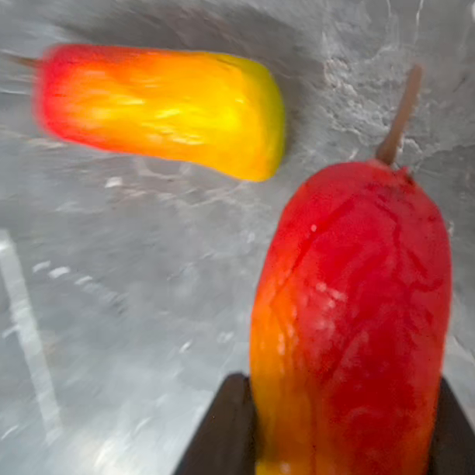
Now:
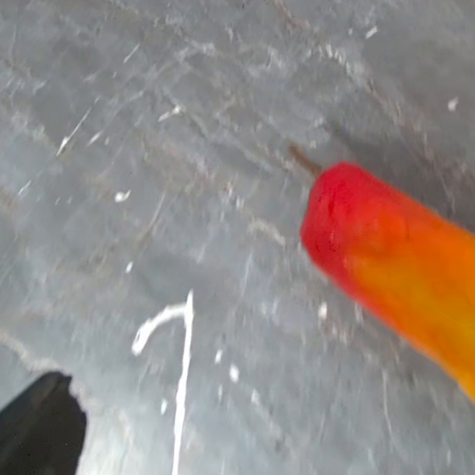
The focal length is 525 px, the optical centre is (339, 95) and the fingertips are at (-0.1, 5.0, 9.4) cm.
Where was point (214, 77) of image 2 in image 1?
out of view
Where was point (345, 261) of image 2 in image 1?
[87, 125]
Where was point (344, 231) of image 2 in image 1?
[74, 101]
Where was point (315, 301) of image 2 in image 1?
[104, 178]
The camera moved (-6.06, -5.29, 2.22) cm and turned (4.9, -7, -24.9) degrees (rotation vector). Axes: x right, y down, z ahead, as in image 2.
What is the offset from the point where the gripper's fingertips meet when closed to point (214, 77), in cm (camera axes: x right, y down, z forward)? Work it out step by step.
Same point in image 1: out of view, so can't triangulate
Depth by eye ≈ 20.0 cm
Right of the camera = (x - centre x) × depth / focal length = (214 - 339) × 20.0 / 525 = -4.8 cm
Down from the camera = (y - centre y) × depth / focal length = (77 - 95) × 20.0 / 525 = -0.7 cm
From the fingertips = (right, down, depth) - fingertips = (-4.8, -0.7, 20.0) - (-0.1, 5.0, 9.4) = (-4.7, -5.7, 10.6) cm
Between the fingers? no
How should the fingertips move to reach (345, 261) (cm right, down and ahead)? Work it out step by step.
Same point in image 1: (87, 125)
Lens distortion: small
Without the rotation = (87, 125) rotated by (-4.9, 7, 24.9) degrees = (161, 76)
Disparity in y = 76 - 261 = -185 px
Pixels from centre = 76 - 95 = -19 px
Depth = (focal length × move down - pixels from centre × move ahead) / disparity = (525 × (-5.29) - (-19) × 2.22) / (-185) = (-2777.25 - (-42.18)) / (-185) = -2735.07 / (-185) = 14.8 cm
Right of the camera ≈ 0.2 cm
Down from the camera ≈ 4.4 cm
From the fingertips = (right, down, depth) - fingertips = (0.2, 4.4, 14.8) - (-0.1, 5.0, 9.4) = (0.3, -0.6, 5.4) cm
Between the fingers? no
